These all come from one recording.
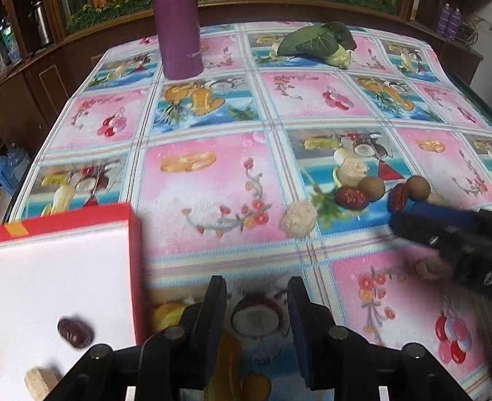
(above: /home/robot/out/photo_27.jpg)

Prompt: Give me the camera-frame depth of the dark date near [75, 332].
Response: 4.9 inches

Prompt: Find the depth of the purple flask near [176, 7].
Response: 10.3 inches

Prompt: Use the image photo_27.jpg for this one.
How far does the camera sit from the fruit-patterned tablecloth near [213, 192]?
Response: 8.5 inches

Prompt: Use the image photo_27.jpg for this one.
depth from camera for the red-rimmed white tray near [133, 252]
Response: 6.2 inches

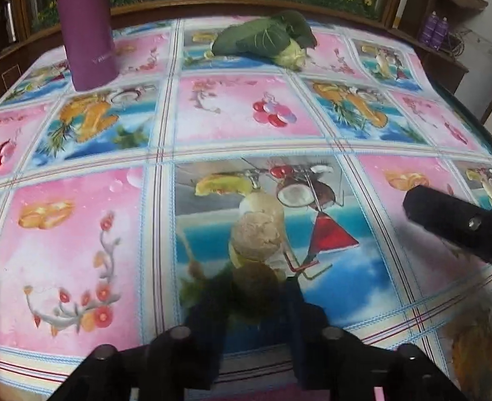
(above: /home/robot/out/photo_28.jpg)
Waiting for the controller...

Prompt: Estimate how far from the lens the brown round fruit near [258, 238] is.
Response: 5.1 inches

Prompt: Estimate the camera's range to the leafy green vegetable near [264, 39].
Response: 11.3 inches

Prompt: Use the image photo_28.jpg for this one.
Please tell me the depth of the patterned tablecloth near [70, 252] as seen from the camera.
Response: 5.1 inches

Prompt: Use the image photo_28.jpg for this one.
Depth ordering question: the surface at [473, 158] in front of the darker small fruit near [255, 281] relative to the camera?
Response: nope

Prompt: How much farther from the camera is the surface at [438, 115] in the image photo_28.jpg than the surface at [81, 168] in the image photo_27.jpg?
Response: 2.4 inches

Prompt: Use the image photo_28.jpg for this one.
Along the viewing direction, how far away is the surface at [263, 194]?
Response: 6.6 inches

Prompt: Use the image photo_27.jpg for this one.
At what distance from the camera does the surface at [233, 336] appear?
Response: 5.8 inches

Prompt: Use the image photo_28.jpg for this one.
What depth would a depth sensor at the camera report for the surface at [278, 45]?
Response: 11.1 inches

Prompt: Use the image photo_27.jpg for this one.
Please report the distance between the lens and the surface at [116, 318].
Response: 5.8 inches

